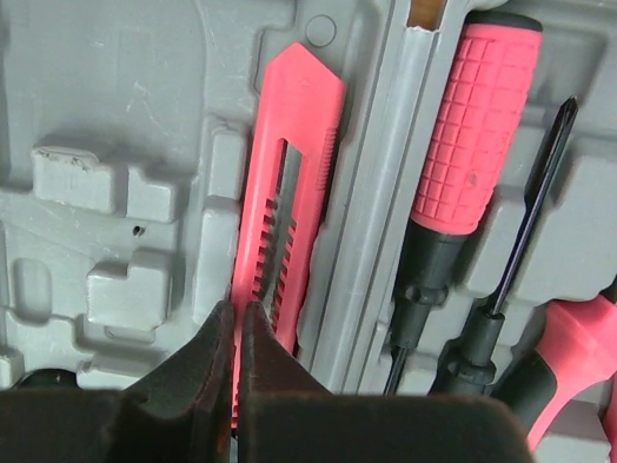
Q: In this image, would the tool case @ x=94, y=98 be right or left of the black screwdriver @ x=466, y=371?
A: left
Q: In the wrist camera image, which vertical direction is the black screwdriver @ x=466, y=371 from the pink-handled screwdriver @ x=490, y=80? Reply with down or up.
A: down
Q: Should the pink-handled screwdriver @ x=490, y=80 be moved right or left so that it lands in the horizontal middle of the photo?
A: left
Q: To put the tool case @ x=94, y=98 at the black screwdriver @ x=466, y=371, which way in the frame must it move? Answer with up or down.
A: down
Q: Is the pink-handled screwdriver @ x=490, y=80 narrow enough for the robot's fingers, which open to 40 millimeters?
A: Yes.
